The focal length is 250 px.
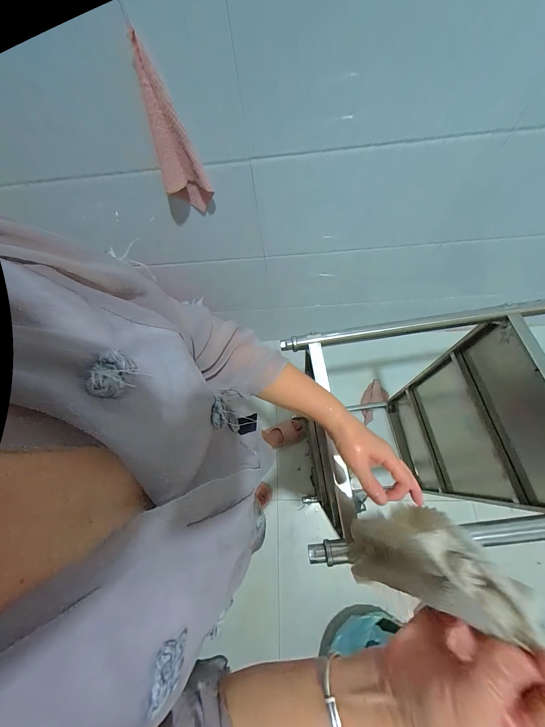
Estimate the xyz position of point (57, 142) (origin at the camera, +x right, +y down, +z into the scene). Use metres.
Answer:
(-0.533, -0.548, 0.623)

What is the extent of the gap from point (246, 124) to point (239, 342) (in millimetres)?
429

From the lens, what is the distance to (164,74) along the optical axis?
46.5 cm

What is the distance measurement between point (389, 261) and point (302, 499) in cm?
124.0

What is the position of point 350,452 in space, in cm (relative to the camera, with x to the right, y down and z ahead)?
(9.5, 10.9, 30.6)

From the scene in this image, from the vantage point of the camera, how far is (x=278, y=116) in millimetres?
428

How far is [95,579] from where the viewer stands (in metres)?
0.13

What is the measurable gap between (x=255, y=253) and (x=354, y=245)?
510mm

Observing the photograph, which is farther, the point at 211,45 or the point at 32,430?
the point at 211,45

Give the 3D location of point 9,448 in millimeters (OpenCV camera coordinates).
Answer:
(-132, 43, 126)

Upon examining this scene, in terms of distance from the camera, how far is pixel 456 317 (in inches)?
19.84

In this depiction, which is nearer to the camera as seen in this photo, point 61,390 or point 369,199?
point 61,390

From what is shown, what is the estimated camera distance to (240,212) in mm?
723

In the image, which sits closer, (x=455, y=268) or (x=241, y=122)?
(x=241, y=122)

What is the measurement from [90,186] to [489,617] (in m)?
1.05

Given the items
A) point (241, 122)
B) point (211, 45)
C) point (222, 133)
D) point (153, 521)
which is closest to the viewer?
point (153, 521)

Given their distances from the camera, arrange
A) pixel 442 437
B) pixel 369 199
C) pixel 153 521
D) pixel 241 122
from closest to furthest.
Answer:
1. pixel 153 521
2. pixel 241 122
3. pixel 369 199
4. pixel 442 437

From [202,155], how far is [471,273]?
1.36m

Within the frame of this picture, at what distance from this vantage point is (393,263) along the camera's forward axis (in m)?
1.33

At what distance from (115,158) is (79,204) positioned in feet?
0.75

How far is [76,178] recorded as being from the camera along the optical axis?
68.3 cm

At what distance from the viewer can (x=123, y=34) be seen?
39.8cm

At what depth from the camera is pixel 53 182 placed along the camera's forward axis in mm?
700
